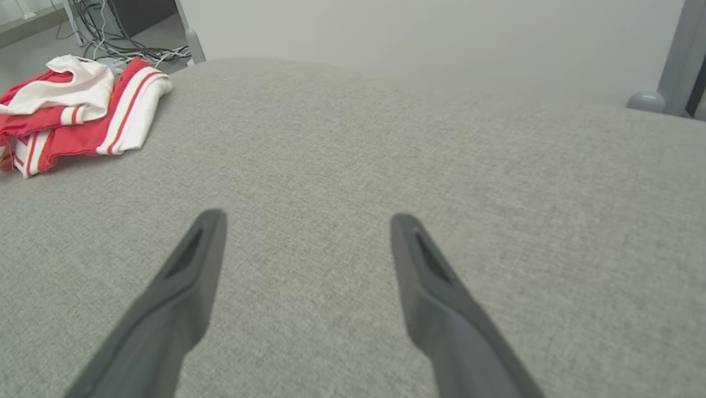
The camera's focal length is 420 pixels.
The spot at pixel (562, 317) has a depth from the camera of 166 mm.
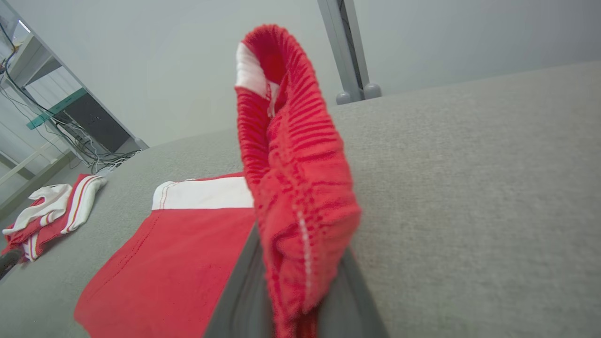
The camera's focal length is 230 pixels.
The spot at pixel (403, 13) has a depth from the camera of 436 mm.
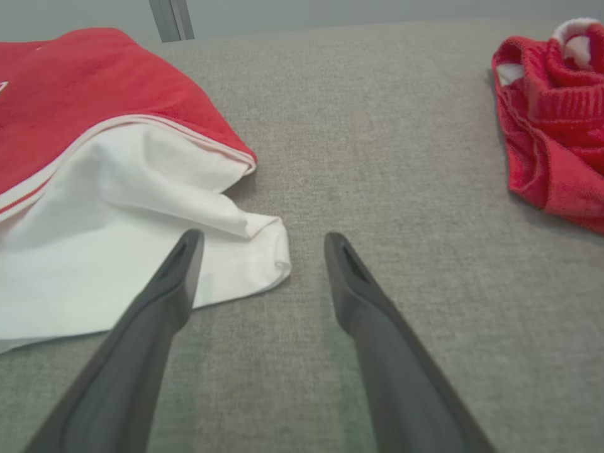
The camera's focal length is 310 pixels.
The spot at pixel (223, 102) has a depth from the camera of 198 mm.
